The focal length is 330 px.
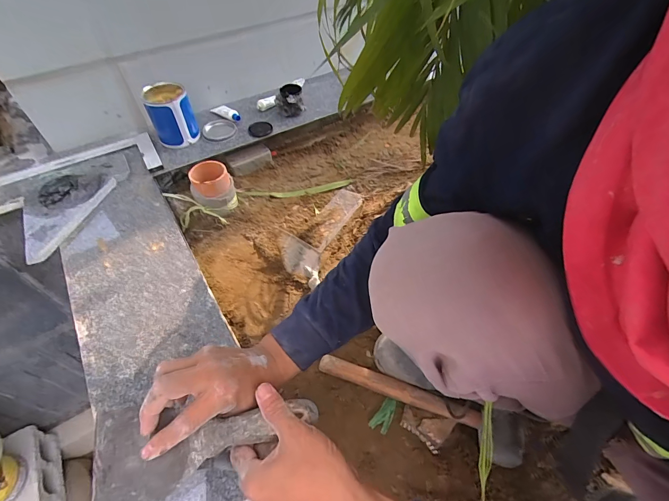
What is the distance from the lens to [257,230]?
80.8 cm

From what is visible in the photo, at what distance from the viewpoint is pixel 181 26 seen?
0.780 metres

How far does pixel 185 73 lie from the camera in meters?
0.967

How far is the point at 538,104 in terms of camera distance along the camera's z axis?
0.188m

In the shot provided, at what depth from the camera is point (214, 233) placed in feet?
2.618

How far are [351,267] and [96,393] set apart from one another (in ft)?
1.415

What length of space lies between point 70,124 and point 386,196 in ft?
2.652

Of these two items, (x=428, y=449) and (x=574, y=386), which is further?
(x=428, y=449)

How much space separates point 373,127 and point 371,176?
24.7 centimetres

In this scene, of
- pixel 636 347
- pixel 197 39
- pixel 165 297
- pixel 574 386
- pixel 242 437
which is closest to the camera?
pixel 636 347

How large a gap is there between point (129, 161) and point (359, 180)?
59.0 cm

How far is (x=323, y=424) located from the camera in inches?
22.05

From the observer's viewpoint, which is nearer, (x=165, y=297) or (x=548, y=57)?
(x=548, y=57)

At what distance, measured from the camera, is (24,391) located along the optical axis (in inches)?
44.80

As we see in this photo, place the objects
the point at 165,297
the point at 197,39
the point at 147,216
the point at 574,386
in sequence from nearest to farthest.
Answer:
the point at 574,386
the point at 165,297
the point at 147,216
the point at 197,39

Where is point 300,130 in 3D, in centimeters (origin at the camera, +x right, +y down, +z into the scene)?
(-10.5, -36.7, 102.5)

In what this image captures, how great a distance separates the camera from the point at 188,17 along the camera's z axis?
0.744 meters

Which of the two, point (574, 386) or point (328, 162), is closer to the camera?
point (574, 386)

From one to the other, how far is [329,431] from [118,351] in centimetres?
36.7

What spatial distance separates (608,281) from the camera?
0.201 meters

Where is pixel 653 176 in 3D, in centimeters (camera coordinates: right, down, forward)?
(12.9, -3.0, 13.5)

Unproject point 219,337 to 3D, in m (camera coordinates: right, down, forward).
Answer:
(-0.189, 0.143, 0.546)

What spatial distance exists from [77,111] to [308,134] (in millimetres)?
595
